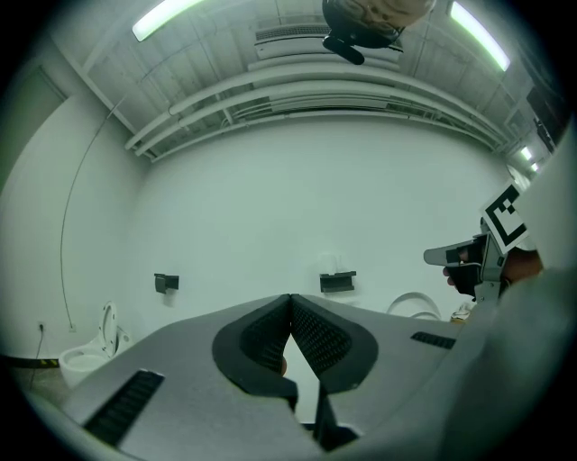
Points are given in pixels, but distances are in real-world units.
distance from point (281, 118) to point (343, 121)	25.5 in.
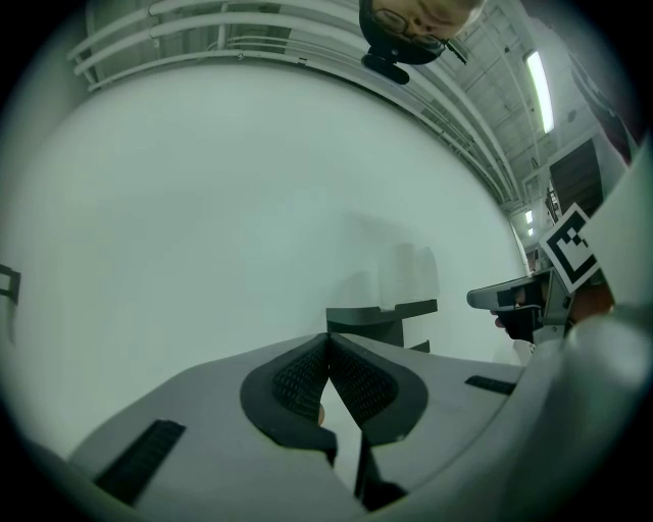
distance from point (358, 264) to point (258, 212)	8.2 in.
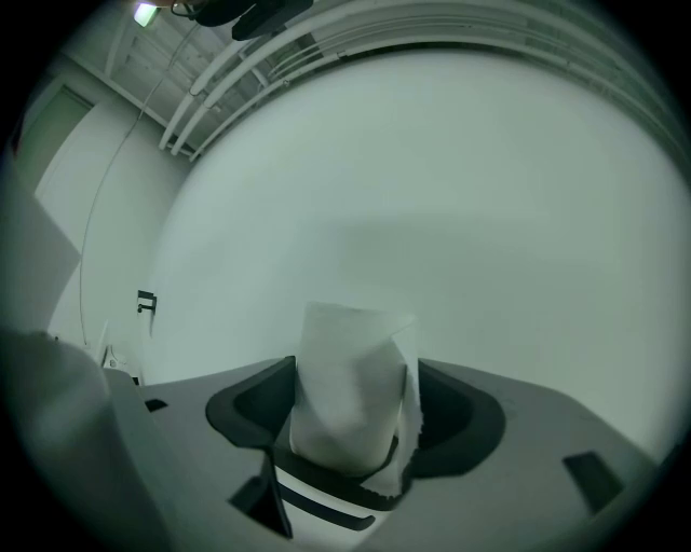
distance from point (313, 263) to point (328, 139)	9.5 in.
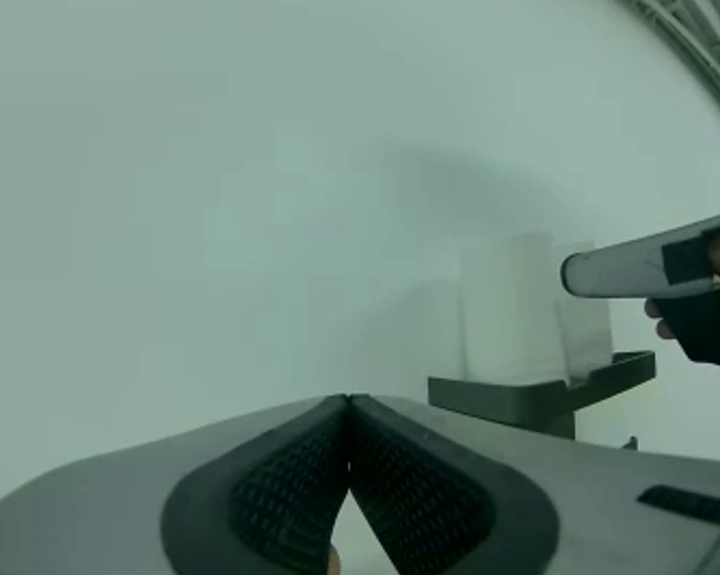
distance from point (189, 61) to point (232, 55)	1.5 in.
